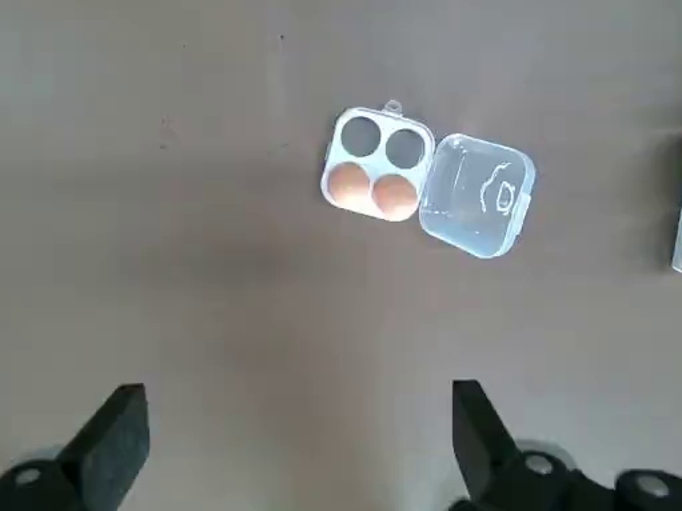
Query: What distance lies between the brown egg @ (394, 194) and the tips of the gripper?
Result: Around 37.1 cm, I'd say.
